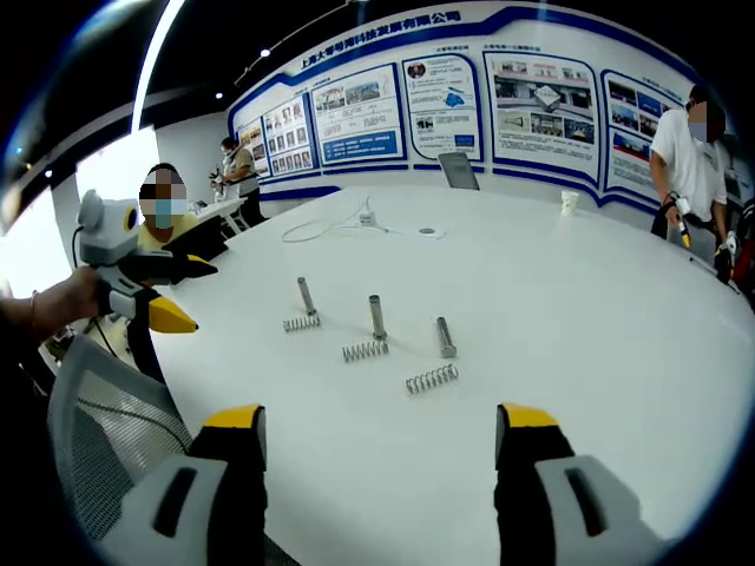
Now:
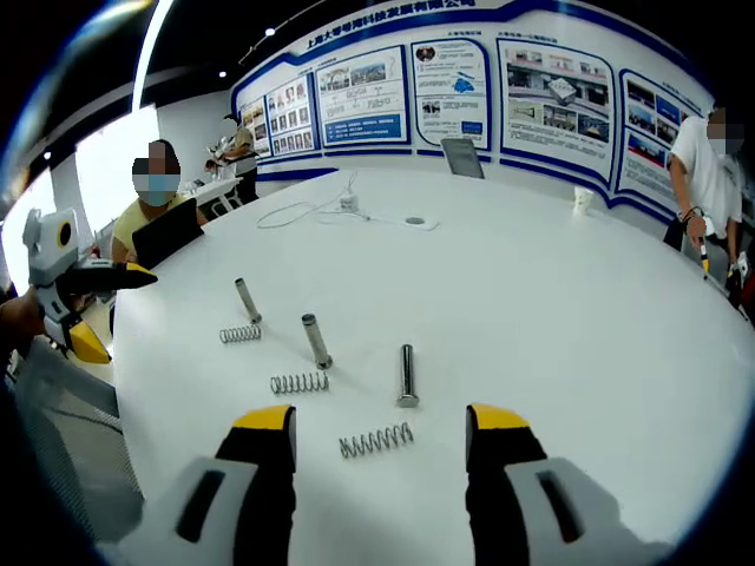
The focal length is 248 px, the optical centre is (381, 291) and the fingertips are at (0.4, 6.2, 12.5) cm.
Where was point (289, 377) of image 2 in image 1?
[357, 346]
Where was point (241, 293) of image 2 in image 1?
[302, 289]
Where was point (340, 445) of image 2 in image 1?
[406, 384]
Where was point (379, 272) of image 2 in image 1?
[407, 272]
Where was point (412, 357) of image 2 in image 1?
[446, 325]
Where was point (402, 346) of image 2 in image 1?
[437, 318]
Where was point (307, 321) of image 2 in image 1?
[373, 299]
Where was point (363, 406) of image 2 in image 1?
[416, 360]
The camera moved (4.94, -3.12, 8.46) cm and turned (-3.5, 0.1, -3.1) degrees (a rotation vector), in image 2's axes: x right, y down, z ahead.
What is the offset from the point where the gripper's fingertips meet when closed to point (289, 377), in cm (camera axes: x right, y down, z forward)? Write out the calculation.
Same point in image 1: (357, 346)
Lens distortion: too large to triangulate
Depth ≈ 20.0 cm
Right of the camera ≈ -8.2 cm
Down from the camera ≈ 7.6 cm
Offset = (right, down, depth) - fingertips = (-8.2, 7.6, 20.0) - (0.4, 6.2, 12.5) = (-8.6, 1.4, 7.5) cm
Between the fingers? no
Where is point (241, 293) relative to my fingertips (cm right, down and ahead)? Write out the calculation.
Same point in image 1: (302, 289)
Lens distortion: too large to triangulate
Depth ≈ 24.6 cm
Right of the camera ≈ -15.7 cm
Down from the camera ≈ 0.1 cm
Offset = (right, down, depth) - fingertips = (-15.7, 0.1, 24.6) - (0.4, 6.2, 12.5) = (-16.1, -6.1, 12.1) cm
Between the fingers? no
